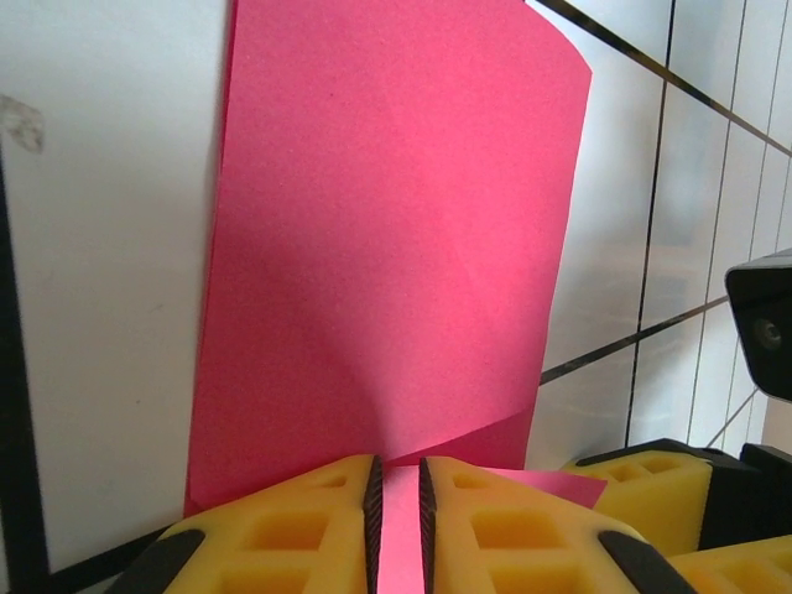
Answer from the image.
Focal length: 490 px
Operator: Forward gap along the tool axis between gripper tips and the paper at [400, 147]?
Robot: 3 centimeters forward.
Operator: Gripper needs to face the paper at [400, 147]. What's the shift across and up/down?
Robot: I'd say 0 centimeters to the left and 6 centimeters up.
